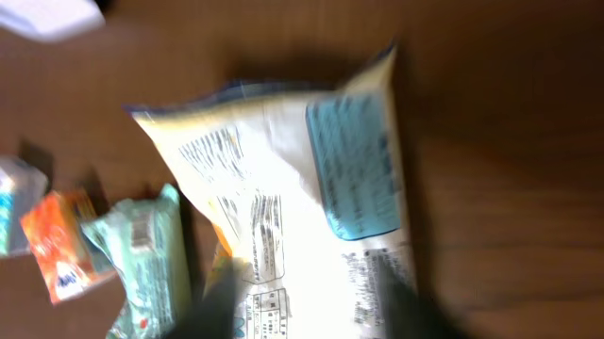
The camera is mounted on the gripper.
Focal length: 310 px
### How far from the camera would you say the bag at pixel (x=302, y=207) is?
roughly 5.0 in

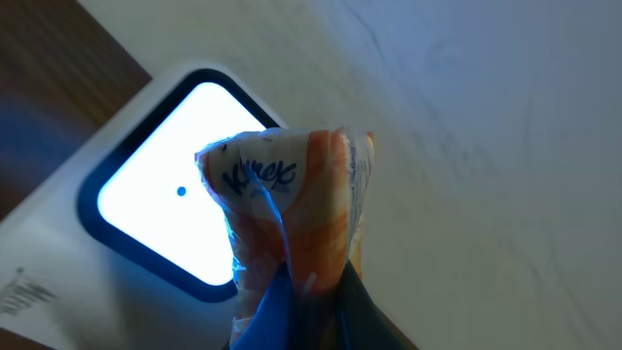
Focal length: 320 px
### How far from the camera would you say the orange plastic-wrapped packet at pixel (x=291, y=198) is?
roughly 3.1 in

